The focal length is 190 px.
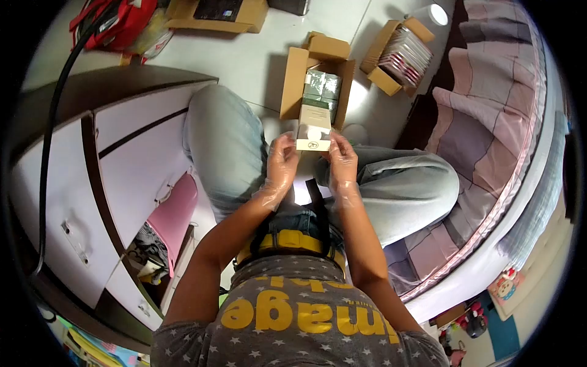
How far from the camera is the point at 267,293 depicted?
0.19 meters

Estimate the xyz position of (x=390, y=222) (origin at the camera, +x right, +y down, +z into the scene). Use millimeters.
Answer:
(211, 100, 360)

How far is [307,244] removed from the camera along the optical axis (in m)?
0.37

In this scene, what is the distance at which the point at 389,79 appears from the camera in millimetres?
442

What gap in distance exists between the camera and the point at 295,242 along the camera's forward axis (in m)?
0.37

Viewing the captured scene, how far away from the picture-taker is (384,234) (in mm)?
372

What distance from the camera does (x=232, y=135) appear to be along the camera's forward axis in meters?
0.38

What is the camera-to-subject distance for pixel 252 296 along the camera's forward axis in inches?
7.29

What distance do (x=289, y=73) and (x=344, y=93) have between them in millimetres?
149

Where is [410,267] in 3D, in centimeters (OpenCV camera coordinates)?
(29.8, 23.0, 36.3)

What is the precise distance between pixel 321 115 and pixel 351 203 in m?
0.21

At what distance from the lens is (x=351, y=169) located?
0.37 meters

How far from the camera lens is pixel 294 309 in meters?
0.17

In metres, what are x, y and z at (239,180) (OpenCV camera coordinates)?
(-0.117, 0.008, 0.396)

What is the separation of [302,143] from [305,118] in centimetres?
6.9

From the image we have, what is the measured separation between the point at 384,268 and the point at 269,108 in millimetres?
585

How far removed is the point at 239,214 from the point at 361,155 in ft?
1.16
